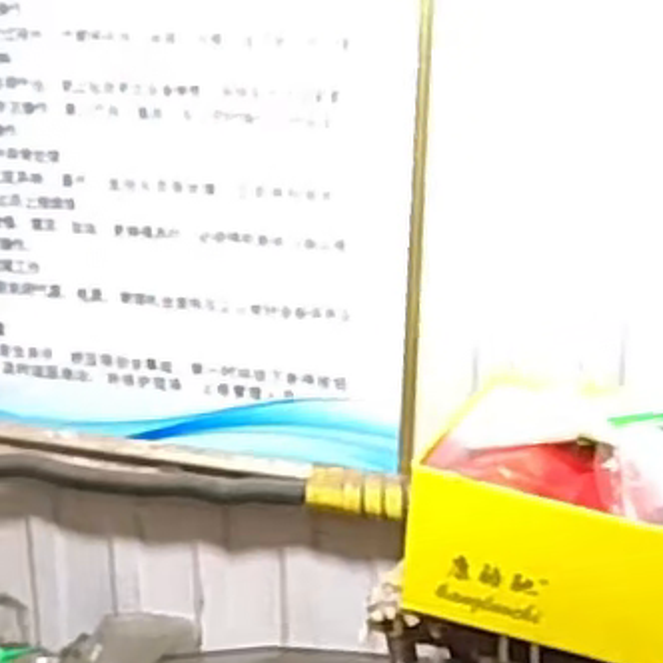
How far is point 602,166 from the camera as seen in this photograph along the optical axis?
3.416 feet

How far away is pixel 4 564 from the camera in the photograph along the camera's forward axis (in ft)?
4.29

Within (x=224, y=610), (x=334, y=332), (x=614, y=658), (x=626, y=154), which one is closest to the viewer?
(x=614, y=658)

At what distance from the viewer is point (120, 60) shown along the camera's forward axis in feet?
3.71

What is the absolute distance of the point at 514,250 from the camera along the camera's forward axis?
3.569 feet

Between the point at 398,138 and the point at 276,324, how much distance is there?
21.7 centimetres

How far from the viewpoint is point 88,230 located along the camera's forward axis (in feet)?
3.89

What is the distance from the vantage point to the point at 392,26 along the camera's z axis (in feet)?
3.48

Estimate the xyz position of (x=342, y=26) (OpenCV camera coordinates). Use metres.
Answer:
(0.010, -0.274, 1.069)

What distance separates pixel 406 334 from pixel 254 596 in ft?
1.15

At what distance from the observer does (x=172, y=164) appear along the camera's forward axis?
3.749 ft

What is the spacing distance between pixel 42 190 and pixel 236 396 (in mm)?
284

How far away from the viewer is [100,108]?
1.15 metres

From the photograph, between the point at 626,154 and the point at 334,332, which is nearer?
the point at 626,154

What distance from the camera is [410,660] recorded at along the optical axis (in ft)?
2.94

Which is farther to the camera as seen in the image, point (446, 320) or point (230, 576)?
point (230, 576)

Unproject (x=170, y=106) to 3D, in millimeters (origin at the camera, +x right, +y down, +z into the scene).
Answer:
(-153, -213, 1128)

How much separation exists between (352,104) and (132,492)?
1.530ft

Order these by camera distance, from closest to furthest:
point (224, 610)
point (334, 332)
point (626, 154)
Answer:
point (626, 154) → point (334, 332) → point (224, 610)

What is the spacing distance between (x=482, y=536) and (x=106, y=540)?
22.97 inches

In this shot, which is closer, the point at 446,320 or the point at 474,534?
the point at 474,534

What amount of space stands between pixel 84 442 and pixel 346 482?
29.0 centimetres

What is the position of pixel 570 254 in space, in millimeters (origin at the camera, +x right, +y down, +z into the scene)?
(221, -71, 1070)
